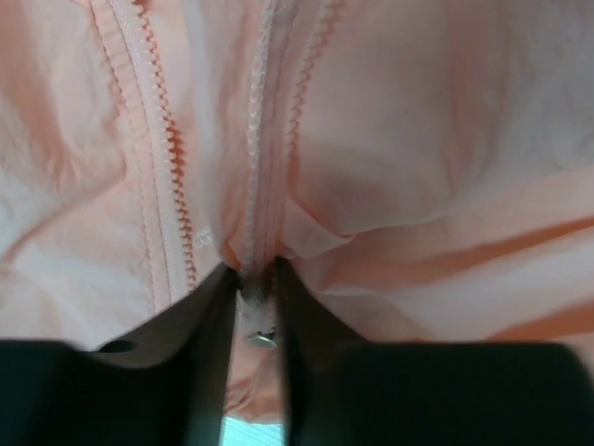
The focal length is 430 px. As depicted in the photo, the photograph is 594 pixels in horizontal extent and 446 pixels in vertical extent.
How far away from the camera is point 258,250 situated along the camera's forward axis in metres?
0.135

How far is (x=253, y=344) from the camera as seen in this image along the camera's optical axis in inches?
6.36

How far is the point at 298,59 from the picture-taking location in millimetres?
117

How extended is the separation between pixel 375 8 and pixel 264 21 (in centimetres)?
2.8

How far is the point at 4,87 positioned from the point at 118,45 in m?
0.038

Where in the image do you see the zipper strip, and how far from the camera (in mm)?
(257, 148), 121 mm

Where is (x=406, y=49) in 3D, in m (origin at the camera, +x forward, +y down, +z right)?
(0.113, -0.045, 0.028)

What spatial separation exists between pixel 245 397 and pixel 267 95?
0.392 feet

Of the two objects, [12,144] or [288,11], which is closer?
[288,11]

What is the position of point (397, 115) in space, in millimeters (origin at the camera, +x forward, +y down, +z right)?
(118, -29, 27)

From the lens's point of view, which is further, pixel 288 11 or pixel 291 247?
pixel 291 247

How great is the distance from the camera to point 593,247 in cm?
12.4

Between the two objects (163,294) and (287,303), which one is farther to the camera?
(163,294)

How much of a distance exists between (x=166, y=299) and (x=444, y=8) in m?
0.131

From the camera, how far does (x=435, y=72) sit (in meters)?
0.113

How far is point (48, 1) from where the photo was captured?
0.120 metres

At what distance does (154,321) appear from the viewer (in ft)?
0.292

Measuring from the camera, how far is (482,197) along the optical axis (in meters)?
0.123
